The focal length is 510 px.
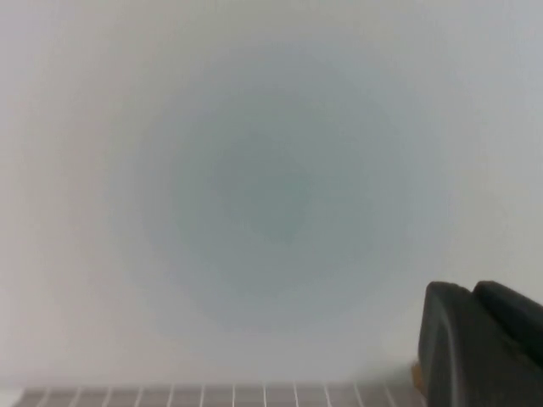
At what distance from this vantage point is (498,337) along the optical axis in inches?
2.95

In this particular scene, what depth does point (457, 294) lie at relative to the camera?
0.318 ft

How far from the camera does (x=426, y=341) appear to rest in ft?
0.363

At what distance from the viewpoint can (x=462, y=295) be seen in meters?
0.096

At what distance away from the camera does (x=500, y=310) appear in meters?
0.090

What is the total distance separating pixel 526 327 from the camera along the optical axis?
3.22 inches
